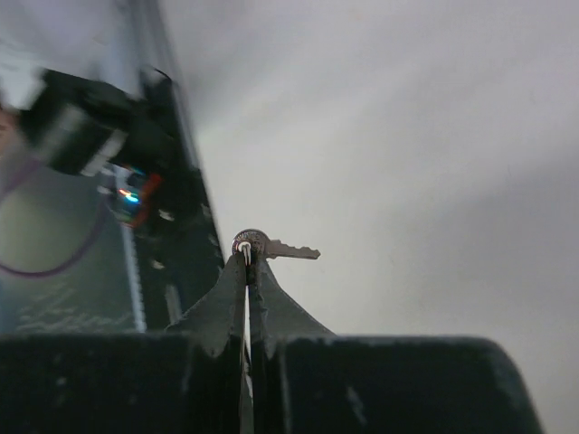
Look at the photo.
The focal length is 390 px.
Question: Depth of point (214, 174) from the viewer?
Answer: 40.3 cm.

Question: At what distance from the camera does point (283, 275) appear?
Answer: 33.5 cm.

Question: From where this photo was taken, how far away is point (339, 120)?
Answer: 34.0 cm.

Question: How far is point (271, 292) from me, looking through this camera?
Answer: 10.3 cm.

